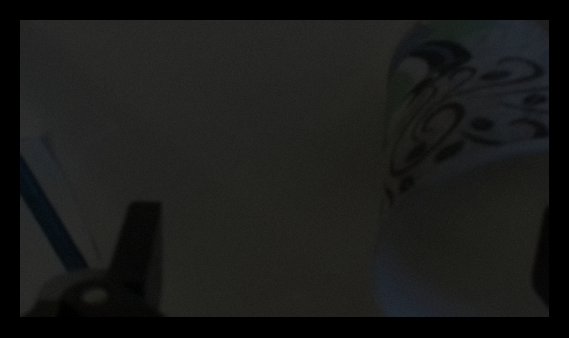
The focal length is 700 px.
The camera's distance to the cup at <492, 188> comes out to 206 mm.
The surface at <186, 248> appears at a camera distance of 370 mm.
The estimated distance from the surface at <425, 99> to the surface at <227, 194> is 145 mm.
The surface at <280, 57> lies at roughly 293 mm from the camera.
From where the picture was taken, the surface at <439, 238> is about 209 mm away.
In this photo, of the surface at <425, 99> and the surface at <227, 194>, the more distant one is the surface at <227, 194>.
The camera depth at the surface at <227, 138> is 322 mm.
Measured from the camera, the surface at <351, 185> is 337 mm away.
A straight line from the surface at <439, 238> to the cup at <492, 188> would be 21 mm long.
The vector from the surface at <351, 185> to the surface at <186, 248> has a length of 97 mm.
